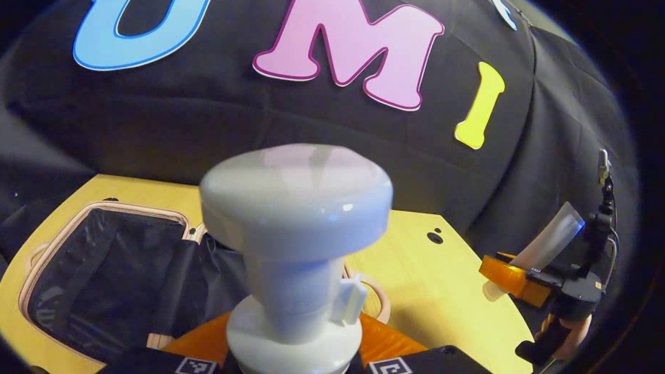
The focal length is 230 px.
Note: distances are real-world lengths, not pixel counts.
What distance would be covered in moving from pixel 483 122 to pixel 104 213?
94.5 cm

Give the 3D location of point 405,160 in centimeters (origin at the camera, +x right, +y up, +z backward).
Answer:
(18.8, 7.9, -56.7)

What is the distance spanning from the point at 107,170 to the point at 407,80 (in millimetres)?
792

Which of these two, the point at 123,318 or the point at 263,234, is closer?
the point at 263,234

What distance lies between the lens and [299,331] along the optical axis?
0.063 meters

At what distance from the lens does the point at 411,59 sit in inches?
15.56

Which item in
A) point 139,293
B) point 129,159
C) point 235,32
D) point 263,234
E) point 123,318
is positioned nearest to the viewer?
point 263,234

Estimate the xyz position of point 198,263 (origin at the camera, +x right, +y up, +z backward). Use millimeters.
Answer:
(-185, -122, -266)

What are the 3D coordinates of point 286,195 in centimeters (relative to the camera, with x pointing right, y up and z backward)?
(-0.9, -0.2, -4.6)

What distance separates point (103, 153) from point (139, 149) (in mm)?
129

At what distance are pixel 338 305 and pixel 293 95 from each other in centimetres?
40.6

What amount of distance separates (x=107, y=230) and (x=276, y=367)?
0.382m

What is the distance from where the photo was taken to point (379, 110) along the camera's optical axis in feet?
1.501

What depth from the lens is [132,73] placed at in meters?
0.248

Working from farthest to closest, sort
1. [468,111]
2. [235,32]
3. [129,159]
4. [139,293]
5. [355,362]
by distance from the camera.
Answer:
[468,111] → [129,159] → [235,32] → [139,293] → [355,362]

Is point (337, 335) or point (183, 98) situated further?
point (183, 98)

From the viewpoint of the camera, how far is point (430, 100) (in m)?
0.472

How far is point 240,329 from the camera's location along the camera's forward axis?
0.071 meters

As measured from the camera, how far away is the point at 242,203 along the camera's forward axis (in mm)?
45

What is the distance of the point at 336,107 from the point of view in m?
0.431

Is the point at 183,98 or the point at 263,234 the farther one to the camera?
the point at 183,98

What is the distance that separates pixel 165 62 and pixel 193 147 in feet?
0.718

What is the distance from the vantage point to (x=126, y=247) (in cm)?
22.5
